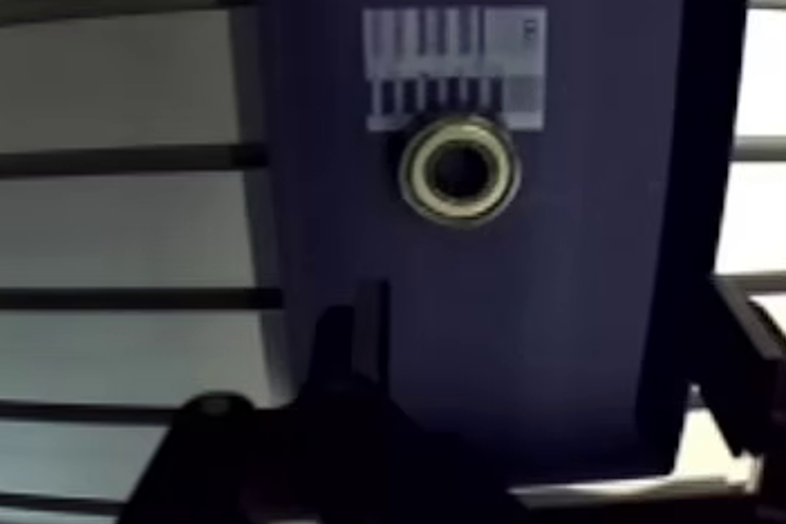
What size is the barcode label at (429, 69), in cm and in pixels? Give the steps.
Actual size ~ 5.0 cm
Edge pixels: (366, 69), (545, 69)
Size in the image = 545 - 366 = 179 px
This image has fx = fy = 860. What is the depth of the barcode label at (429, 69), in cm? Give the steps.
Depth = focal length * actual size / size in the image = 860 * 5.0 / 179 = 24.0 cm
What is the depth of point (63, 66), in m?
0.243
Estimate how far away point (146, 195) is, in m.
0.261
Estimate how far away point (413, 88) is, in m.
0.239
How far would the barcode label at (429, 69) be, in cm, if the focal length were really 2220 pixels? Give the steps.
Depth = focal length * actual size / size in the image = 2220 * 5.0 / 179 = 62.0 cm
